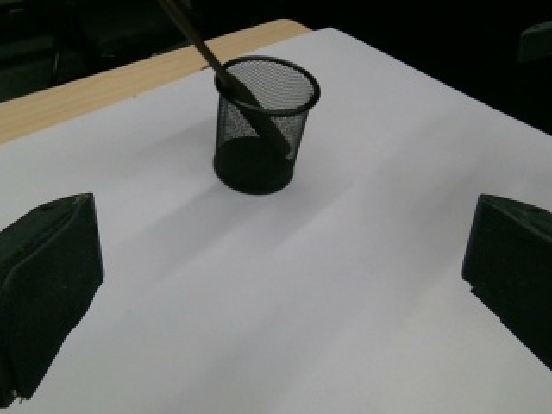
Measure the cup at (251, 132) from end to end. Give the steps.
Physical span ≈ 12.6 cm
Endpoints: (233, 189), (276, 60)
Apparent span = √((276 - 233)² + (189 - 60)²) = 136 px
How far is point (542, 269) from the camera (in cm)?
7.3
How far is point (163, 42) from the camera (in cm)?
107.1
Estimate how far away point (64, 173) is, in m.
0.35
